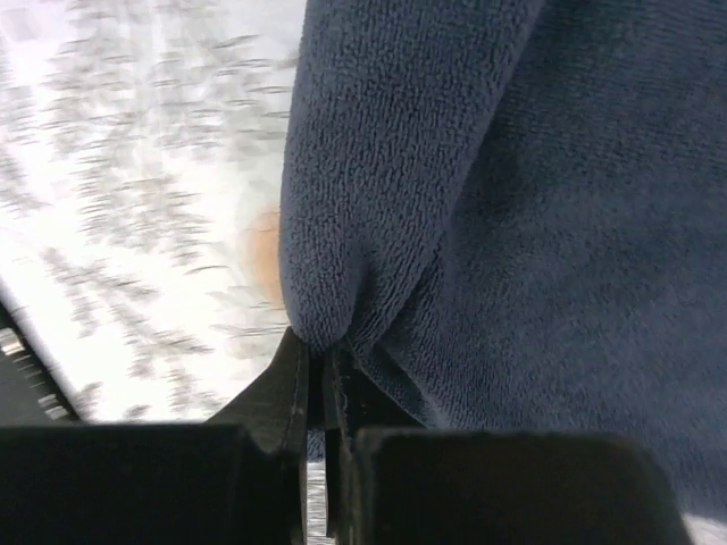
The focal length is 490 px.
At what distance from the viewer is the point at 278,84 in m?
0.13

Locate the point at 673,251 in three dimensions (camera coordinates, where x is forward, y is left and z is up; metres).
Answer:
(0.136, -0.081, 0.005)

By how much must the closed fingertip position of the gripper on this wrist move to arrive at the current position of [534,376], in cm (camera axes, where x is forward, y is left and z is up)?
(0.2, -6.4, -1.2)

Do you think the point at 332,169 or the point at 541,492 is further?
the point at 332,169

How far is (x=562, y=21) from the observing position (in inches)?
4.65

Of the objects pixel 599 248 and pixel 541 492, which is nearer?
pixel 541 492

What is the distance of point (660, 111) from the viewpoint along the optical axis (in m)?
0.12

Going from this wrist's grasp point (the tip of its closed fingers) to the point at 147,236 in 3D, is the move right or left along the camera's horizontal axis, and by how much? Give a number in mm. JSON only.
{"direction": "left", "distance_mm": 55}

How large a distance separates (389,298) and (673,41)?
0.09m

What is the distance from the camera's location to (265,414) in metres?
0.08

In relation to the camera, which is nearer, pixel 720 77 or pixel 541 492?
pixel 541 492

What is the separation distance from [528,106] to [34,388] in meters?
0.20

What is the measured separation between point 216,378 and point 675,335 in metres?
0.14

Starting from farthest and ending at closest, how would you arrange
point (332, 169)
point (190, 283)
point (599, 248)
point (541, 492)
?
point (190, 283) > point (599, 248) > point (332, 169) > point (541, 492)

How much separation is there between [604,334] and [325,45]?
4.25 inches

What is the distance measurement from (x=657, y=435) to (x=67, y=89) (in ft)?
0.67

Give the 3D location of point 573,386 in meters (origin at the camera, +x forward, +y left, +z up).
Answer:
(0.151, -0.062, -0.034)

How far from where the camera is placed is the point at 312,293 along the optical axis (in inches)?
4.77

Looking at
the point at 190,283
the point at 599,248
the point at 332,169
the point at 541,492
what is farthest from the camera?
the point at 190,283

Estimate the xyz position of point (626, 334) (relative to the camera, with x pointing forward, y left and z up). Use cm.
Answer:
(14.4, -7.3, -1.7)

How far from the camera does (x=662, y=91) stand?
0.401ft

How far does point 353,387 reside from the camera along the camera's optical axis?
94 mm

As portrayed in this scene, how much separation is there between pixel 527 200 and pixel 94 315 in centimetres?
14.5

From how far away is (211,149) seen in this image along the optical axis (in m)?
0.14

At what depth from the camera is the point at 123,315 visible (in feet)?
0.54

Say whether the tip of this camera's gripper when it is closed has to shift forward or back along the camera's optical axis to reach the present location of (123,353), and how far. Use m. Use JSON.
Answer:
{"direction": "forward", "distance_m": 0.022}

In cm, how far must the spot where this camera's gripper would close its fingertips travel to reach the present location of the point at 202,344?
4.6
